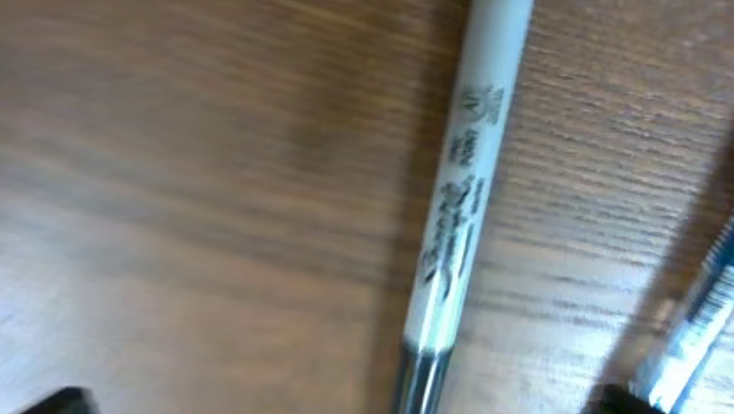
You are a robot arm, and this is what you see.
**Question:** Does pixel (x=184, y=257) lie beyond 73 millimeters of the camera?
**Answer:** yes

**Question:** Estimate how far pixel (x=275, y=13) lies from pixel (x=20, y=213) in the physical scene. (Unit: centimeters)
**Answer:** 7.4 centimeters

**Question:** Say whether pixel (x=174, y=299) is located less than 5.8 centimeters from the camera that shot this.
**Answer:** no

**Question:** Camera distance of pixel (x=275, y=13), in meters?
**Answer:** 0.113 meters

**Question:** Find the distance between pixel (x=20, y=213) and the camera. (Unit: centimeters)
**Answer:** 12.8 centimeters

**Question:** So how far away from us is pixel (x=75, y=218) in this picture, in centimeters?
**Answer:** 12.9 centimeters

